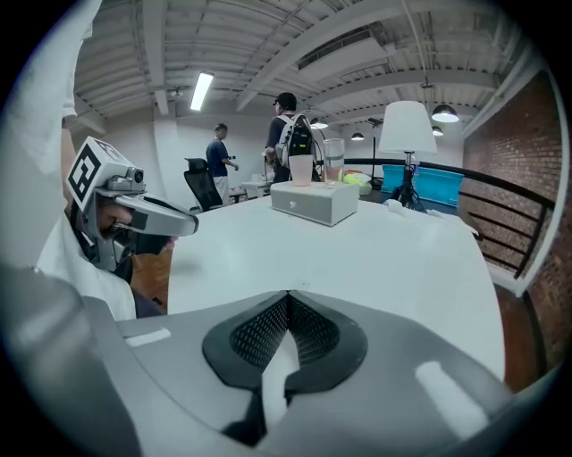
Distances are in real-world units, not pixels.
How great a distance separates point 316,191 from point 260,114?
4.64 m

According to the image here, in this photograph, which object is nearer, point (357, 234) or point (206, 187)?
point (357, 234)

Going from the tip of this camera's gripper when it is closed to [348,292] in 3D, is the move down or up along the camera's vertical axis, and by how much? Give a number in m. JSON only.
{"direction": "down", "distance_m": 0.024}

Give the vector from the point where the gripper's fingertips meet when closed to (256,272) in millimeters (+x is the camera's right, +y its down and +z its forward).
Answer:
(-39, 15, 82)

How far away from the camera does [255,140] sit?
361.8cm

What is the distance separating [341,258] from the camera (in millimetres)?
199

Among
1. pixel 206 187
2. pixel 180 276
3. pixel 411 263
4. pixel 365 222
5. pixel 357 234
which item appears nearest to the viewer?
pixel 411 263

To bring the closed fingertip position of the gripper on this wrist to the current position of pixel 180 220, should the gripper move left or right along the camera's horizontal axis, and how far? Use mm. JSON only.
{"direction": "left", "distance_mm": 121}

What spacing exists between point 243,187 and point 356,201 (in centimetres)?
169.0

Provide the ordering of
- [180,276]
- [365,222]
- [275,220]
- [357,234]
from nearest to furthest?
[180,276], [357,234], [365,222], [275,220]

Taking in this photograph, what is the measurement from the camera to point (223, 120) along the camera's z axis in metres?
2.90

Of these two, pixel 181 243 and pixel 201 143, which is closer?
pixel 181 243

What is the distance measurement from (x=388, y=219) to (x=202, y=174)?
1.78m

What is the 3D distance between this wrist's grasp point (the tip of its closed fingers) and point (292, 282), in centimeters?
6.4

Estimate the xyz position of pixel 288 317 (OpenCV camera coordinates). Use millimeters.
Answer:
(0, 73, 96)

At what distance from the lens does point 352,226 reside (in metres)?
0.29

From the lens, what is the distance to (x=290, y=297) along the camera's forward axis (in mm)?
97

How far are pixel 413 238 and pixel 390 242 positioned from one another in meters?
0.06

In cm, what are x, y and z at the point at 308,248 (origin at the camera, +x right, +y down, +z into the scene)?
(3.6, 3.9, 23.3)

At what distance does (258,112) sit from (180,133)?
2.30 m

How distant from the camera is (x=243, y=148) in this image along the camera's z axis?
350.7 cm

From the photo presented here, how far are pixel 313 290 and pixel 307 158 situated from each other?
0.37 m

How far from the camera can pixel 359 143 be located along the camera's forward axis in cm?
455.2

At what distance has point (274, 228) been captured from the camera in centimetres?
31.9

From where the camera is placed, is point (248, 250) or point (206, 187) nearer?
point (248, 250)

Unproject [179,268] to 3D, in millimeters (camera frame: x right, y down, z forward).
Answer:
(-198, 76, 201)

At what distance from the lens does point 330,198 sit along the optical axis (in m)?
0.28
